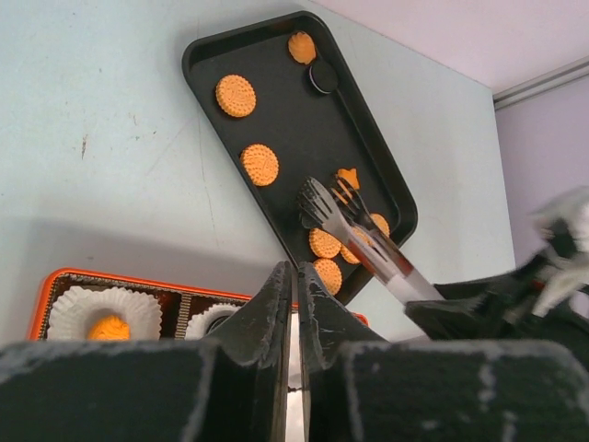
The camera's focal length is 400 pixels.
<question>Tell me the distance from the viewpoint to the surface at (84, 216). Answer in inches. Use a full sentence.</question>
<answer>From the lens, the surface at (84, 216) is about 13.7 in away.</answer>
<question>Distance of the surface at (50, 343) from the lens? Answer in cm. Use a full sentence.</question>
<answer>The surface at (50, 343) is at a depth of 3.4 cm.</answer>
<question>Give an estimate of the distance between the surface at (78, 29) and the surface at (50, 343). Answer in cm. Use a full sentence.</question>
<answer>distance from the surface at (78, 29) to the surface at (50, 343) is roughly 42.7 cm</answer>
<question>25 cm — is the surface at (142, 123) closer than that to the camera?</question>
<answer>no</answer>
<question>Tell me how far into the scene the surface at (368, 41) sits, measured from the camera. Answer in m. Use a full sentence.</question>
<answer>The surface at (368, 41) appears at a camera distance of 0.620 m.</answer>
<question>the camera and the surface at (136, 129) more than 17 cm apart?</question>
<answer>yes</answer>
